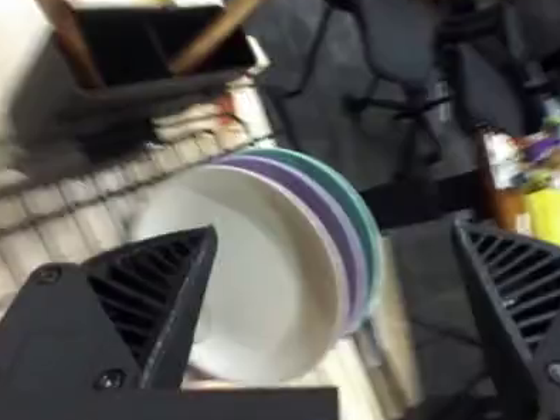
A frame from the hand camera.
[request] Judge whether the plate @ (254, 285) lies more than 0.6 meters away from the camera. Answer yes or no.
[reply] No
[request] Work out how far the spot at pixel (342, 162) is from the camera's viewpoint. [m]
[reply] About 2.31 meters from the camera.
[request] From this vantage point, how far off is the spot at pixel (121, 148) (m)?
[reply] Estimated at 0.42 meters.
[request] Between the spot at pixel (458, 186) and the spot at pixel (502, 115), which is further from where the shot was taken?
[reply] It would be the spot at pixel (502, 115).
[request] How far is the spot at pixel (452, 23) from the plate @ (254, 285) (m)?
[reply] Roughly 1.93 meters.
[request] Any idea how far the spot at pixel (121, 148) is from the spot at pixel (342, 162) (m)?
[reply] approx 1.94 meters
[request] Who's farther from the camera here, the spot at pixel (153, 91) or the spot at pixel (333, 36)?
[reply] The spot at pixel (333, 36) is farther.
[request] What's the z-distance of the spot at pixel (452, 23) from the camera (m)?
[reply] 1.99 meters.
